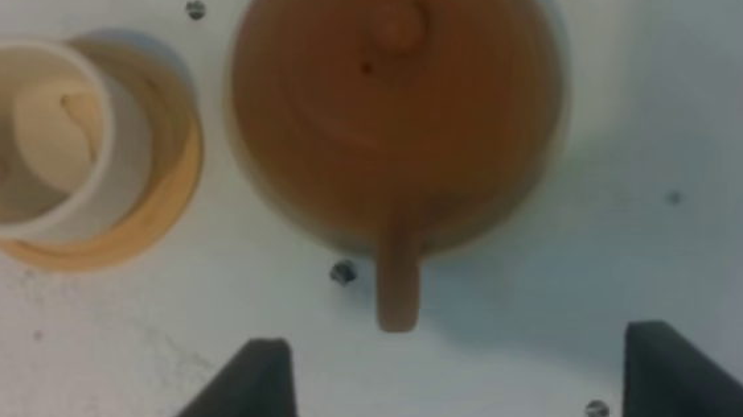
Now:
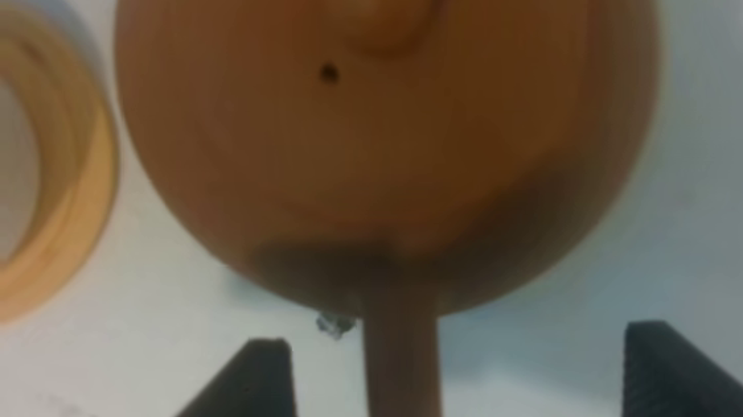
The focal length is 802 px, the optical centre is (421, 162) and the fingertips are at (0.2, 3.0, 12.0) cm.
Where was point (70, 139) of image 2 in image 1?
[172, 141]
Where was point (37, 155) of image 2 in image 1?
[151, 149]
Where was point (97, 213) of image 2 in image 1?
[183, 193]
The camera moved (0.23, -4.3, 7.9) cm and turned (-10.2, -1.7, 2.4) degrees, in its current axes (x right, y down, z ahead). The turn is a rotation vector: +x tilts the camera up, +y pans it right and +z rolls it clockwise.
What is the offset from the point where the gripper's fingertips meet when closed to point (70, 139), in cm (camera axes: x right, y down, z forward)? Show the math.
Match in image 1: (172, 141)
Lens distortion: small
Without the rotation = (172, 141) rotated by (10.2, 1.7, -2.4) degrees = (190, 7)
Disparity in y = 7 - 139 = -132 px
Pixels from centre = 7 - 162 = -155 px
Depth = (focal length * move down - pixels from centre * move ahead) / disparity = (802 * (-4.3) - (-155) * 7.9) / (-132) = (-3448.6 - (-1224.5)) / (-132) = -2224.1 / (-132) = 16.8 cm
Right of the camera = (x - centre x) * depth / focal length = (70 - 421) * 16.8 / 802 = -7.4 cm
Down from the camera = (y - centre y) * depth / focal length = (139 - 162) * 16.8 / 802 = -0.5 cm
Offset = (right, down, depth) - fingertips = (-7.4, -0.5, 16.8) - (0.2, 3.0, 12.0) = (-7.6, -3.5, 4.8) cm
Would the fingertips close on that exact spot? no
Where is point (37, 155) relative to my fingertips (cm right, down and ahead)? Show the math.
Match in image 1: (151, 149)
Lens distortion: small
Without the rotation = (151, 149) rotated by (10.2, 1.7, -2.4) degrees = (169, 16)
Disparity in y = 16 - 155 = -139 px
Pixels from centre = 16 - 162 = -146 px
Depth = (focal length * move down - pixels from centre * move ahead) / disparity = (802 * (-4.3) - (-146) * 7.9) / (-139) = (-3448.6 - (-1153.4)) / (-139) = -2295.2 / (-139) = 16.5 cm
Right of the camera = (x - centre x) * depth / focal length = (37 - 421) * 16.5 / 802 = -7.9 cm
Down from the camera = (y - centre y) * depth / focal length = (155 - 162) * 16.5 / 802 = -0.1 cm
Offset = (right, down, depth) - fingertips = (-7.9, -0.1, 16.5) - (0.2, 3.0, 12.0) = (-8.1, -3.1, 4.5) cm
Would the fingertips close on that exact spot? no
